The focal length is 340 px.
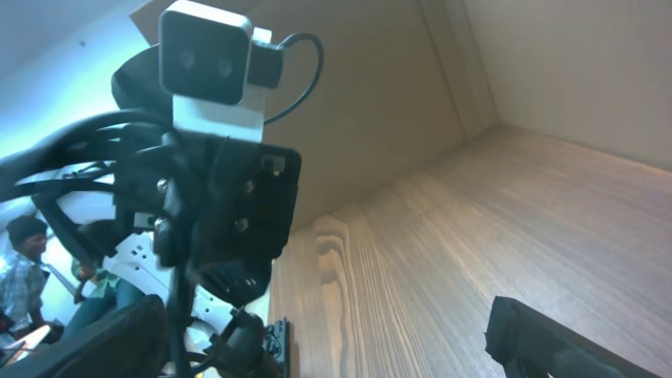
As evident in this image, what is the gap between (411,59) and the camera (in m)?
0.955

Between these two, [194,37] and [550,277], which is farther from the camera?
[550,277]

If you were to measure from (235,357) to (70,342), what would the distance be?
0.500 meters

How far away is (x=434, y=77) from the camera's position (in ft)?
3.188

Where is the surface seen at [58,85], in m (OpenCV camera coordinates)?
(-1.816, -0.681, 2.230)

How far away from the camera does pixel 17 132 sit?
2.307 m

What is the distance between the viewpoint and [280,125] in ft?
3.273

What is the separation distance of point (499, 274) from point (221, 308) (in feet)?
1.489

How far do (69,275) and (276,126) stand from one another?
248.5cm

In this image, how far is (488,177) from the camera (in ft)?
2.685

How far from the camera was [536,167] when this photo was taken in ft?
2.503

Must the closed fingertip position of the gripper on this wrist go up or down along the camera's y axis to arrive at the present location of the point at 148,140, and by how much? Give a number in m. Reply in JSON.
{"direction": "up", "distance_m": 0.061}

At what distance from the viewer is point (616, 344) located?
0.401m

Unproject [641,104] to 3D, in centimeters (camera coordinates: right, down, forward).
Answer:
(52.5, -14.3, 57.3)

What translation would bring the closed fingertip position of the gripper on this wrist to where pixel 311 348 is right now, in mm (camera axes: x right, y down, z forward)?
(-39, 263, 538)

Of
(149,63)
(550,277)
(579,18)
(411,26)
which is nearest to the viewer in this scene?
(149,63)

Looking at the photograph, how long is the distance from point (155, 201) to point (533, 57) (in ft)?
2.757

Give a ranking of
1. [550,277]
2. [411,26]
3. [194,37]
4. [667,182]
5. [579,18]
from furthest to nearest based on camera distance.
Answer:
[411,26] > [579,18] > [667,182] > [550,277] > [194,37]

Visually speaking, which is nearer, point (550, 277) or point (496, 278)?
point (550, 277)

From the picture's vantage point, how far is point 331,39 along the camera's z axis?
935 mm

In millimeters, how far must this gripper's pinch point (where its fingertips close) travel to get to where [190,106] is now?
146

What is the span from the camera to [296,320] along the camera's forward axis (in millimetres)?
716

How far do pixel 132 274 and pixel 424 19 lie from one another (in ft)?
2.989

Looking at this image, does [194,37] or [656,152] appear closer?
[194,37]

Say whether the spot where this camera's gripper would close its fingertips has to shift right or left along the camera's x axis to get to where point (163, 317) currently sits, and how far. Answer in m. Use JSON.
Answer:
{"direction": "left", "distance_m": 0.046}

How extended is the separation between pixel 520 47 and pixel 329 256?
67.3 cm

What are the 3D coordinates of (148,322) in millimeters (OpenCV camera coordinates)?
(-46, 34, 85)
